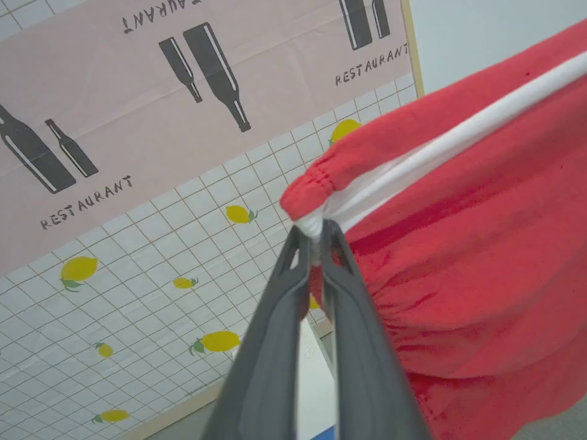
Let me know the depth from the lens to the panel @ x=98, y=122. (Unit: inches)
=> about 19 in
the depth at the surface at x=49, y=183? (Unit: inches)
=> about 20 in
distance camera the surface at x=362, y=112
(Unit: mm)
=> about 606 mm
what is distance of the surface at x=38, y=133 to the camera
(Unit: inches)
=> about 18 in
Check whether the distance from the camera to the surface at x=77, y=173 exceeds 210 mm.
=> yes
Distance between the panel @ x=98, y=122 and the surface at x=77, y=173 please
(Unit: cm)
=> about 10 cm
